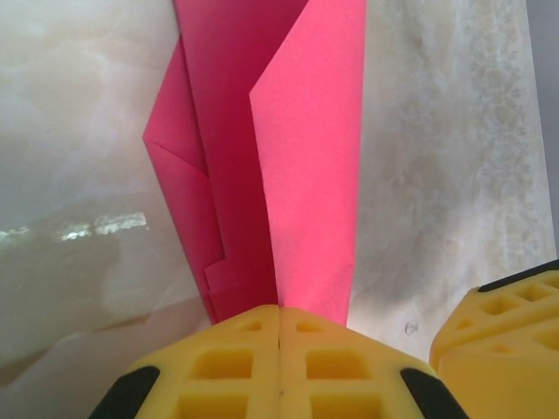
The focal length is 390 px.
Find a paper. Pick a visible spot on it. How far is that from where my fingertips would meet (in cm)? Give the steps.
Where the fingertips would meet: at (279, 326), depth ~ 9.4 cm
Paper: at (253, 133), depth ~ 9.0 cm
Ahead = object depth - fingertip depth = 9.0 - 9.4 = -0.4 cm
Right of the fingertips ~ -0.6 cm
Down from the fingertips ~ -4.6 cm
Straight-line distance = sqrt(ahead**2 + right**2 + down**2) = sqrt((-0.4)**2 + (-0.6)**2 + (-4.6)**2) = 4.7 cm
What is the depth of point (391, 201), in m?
0.18
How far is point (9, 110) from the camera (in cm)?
7.4
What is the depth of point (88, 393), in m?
0.08
